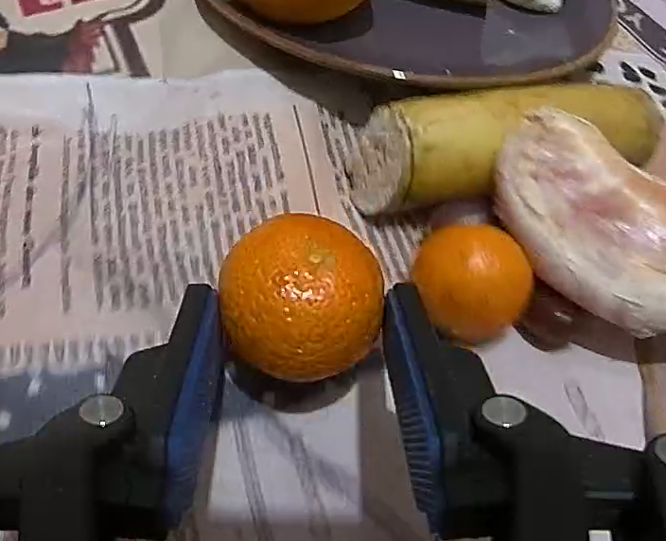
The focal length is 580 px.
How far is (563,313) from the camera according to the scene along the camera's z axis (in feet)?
0.543

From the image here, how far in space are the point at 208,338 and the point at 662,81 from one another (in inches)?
9.61

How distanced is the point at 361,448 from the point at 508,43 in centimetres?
17.0

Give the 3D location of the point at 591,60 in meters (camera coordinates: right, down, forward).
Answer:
(0.099, -0.075, 0.193)

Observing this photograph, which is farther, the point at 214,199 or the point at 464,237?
the point at 214,199

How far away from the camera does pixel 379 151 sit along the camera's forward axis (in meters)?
0.172

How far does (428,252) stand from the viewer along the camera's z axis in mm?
152

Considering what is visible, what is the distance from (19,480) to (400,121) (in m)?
0.135

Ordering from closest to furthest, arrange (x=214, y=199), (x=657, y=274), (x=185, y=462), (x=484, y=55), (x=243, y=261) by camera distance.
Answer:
1. (x=185, y=462)
2. (x=243, y=261)
3. (x=657, y=274)
4. (x=214, y=199)
5. (x=484, y=55)

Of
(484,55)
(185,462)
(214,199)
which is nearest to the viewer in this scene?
(185,462)

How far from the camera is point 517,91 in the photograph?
0.175m

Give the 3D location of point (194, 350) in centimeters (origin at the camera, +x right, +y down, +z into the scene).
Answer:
(-2.4, 1.4, 9.9)

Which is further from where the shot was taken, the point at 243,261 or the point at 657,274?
the point at 657,274

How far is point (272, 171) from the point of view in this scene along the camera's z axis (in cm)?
18.0

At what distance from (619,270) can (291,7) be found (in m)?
0.139

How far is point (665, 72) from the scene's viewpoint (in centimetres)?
23.9

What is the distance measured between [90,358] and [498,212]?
118 mm

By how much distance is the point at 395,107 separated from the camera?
0.550 ft

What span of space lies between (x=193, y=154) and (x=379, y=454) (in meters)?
0.105

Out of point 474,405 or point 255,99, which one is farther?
point 255,99

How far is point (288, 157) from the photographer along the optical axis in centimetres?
18.3

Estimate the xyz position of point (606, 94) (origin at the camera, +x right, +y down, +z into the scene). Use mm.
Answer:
(97, -57, 180)

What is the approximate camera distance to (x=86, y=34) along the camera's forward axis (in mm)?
185
